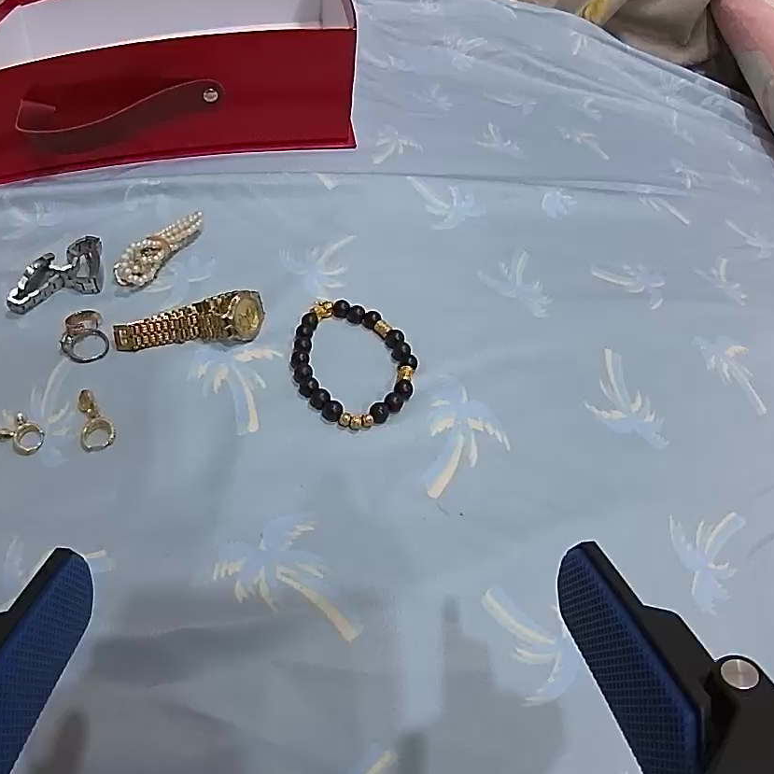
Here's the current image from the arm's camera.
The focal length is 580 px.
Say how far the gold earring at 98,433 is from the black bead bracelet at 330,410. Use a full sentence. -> Measured in 3D, the distance from the gold earring at 98,433 to the black bead bracelet at 330,410 is 3.9 inches.
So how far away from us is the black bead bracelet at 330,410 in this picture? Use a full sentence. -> Looking through the camera, the black bead bracelet at 330,410 is about 9.3 inches away.
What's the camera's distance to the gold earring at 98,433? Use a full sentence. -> The camera is separated from the gold earring at 98,433 by 9.1 inches.
